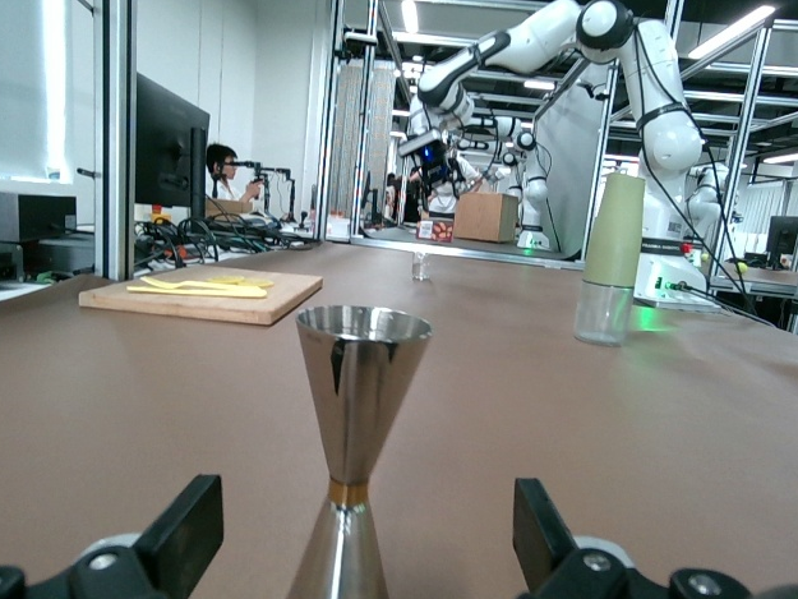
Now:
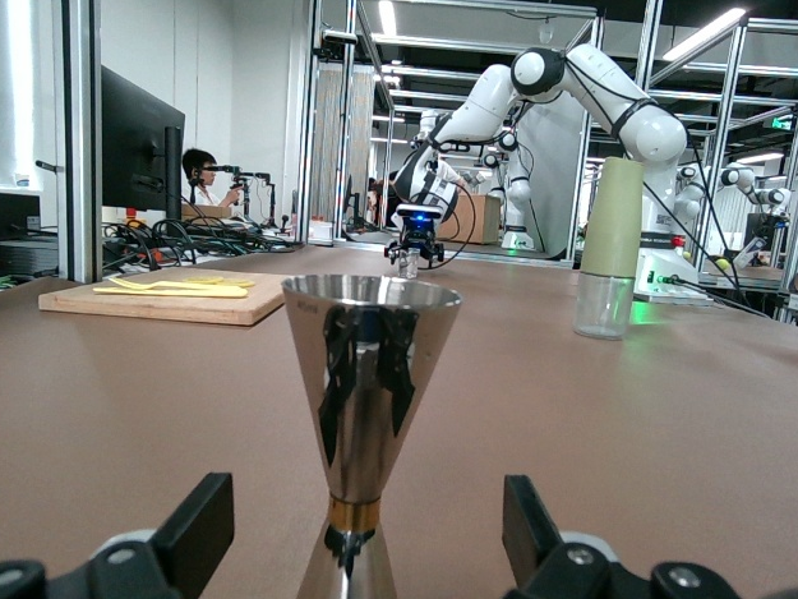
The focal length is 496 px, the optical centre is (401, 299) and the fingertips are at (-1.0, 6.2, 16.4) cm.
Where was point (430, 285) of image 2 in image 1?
[412, 315]
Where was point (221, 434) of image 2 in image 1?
[242, 426]
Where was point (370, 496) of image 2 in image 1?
[358, 478]
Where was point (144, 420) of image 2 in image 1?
[176, 412]
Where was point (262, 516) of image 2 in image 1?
[276, 497]
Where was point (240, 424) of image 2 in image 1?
[259, 418]
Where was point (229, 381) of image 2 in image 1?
[249, 377]
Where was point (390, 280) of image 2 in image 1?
[380, 310]
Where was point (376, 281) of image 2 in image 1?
[369, 311]
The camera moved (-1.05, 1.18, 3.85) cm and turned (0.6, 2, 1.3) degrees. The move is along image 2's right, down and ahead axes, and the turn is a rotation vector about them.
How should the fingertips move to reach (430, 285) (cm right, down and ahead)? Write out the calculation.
Match in image 1: (412, 315)
Lens distortion: small
Corrected for the turn = (412, 315) rotated by (-0.6, -2, -1.3) degrees = (395, 320)
Shift in x = 395 - 430 = -35 px
Pixels from centre = 395 - 401 = -6 px
Depth = (focal length * move right - pixels from centre * move ahead) / shift = (496 * (-1.05) - (-6) * 3.85) / (-35) = (-520.8 - (-23.1)) / (-35) = -497.7 / (-35) = 14.2 cm
Right of the camera = (x - centre x) * depth / focal length = (430 - 401) * 14.2 / 496 = 0.8 cm
Down from the camera = (y - centre y) * depth / focal length = (285 - 299) * 14.2 / 496 = -0.4 cm
Offset = (right, down, depth) - fingertips = (0.8, -0.4, 14.2) - (-1.0, 6.2, 16.4) = (1.8, -6.6, -2.2) cm
Would the fingertips close on that exact spot? no
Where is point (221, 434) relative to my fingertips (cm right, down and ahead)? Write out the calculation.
Match in image 1: (242, 426)
Lens distortion: small
Corrected for the turn = (242, 426) rotated by (-0.6, -2, -1.3) degrees = (225, 437)
Shift in x = 225 - 221 = 4 px, too small to triangulate
Depth by eye ~ 28.7 cm
Right of the camera = (x - centre x) * depth / focal length = (221 - 401) * 28.7 / 496 = -10.4 cm
Down from the camera = (y - centre y) * depth / focal length = (434 - 299) * 28.7 / 496 = 7.8 cm
Offset = (right, down, depth) - fingertips = (-10.4, 7.8, 28.7) - (-1.0, 6.2, 16.4) = (-9.4, 1.6, 12.3) cm
Would the fingertips close on that exact spot? no
